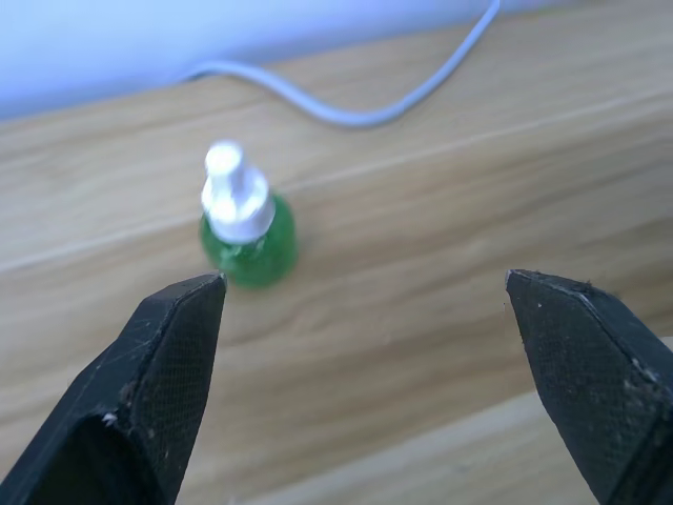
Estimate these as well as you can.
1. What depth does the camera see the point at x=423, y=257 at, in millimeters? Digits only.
211
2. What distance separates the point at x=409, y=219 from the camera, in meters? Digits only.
0.222
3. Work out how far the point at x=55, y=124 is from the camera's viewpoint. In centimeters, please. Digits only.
24.4
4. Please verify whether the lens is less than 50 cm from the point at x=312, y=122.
yes
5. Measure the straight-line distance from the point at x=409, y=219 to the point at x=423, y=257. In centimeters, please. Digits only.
2.3
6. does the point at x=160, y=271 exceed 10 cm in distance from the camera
yes
